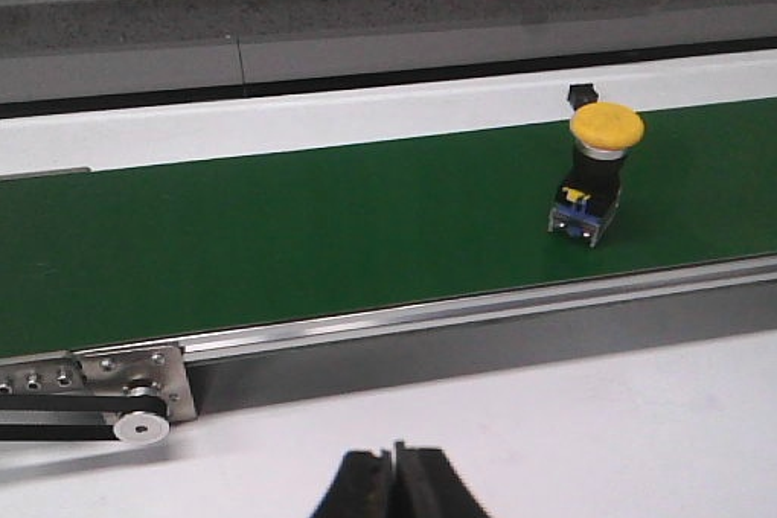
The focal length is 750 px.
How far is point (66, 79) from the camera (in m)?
0.62
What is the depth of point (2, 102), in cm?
63.2
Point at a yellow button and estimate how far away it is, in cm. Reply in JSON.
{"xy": [607, 125], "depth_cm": 38.6}
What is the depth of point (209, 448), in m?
0.42
